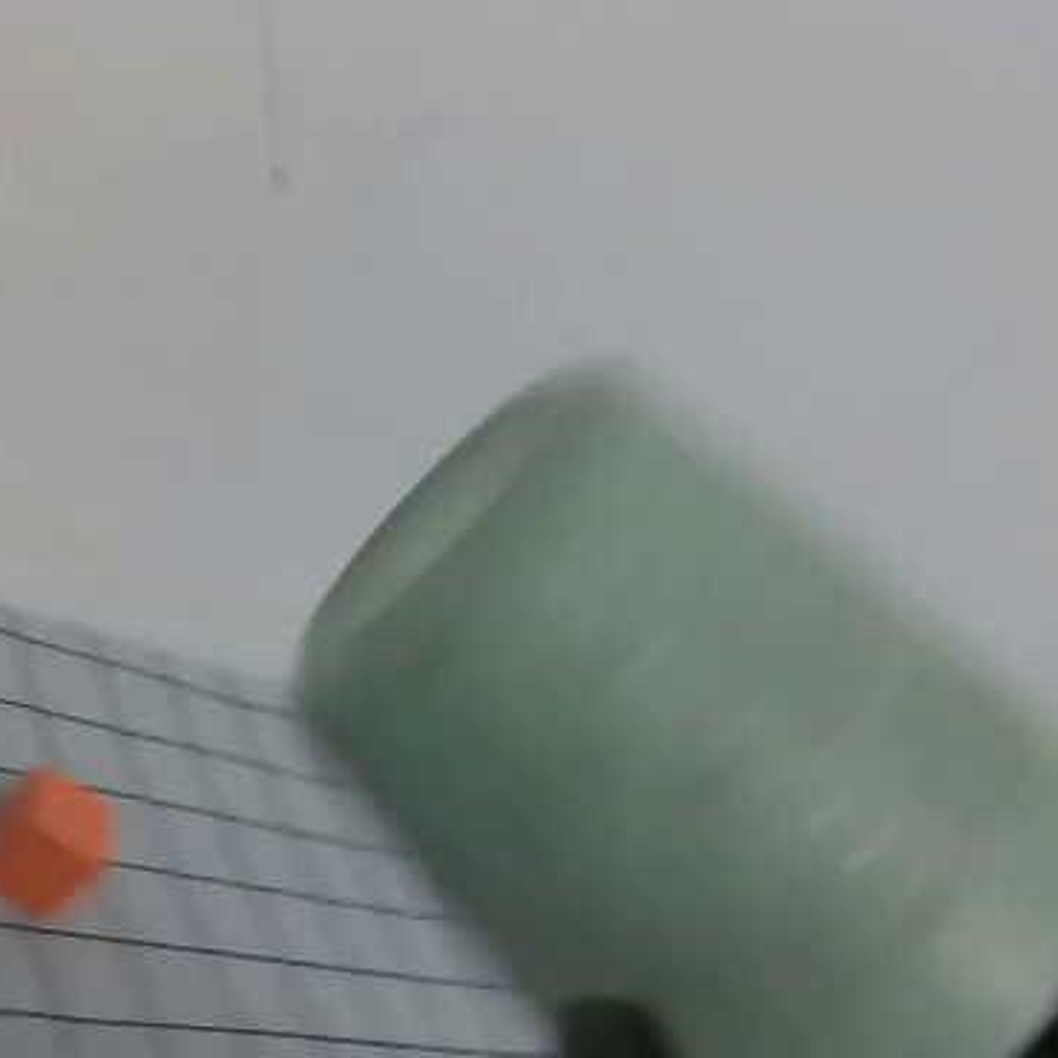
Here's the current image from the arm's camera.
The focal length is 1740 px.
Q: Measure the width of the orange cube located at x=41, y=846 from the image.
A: 5.2 centimetres
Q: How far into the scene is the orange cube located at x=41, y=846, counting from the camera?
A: 66.6 centimetres
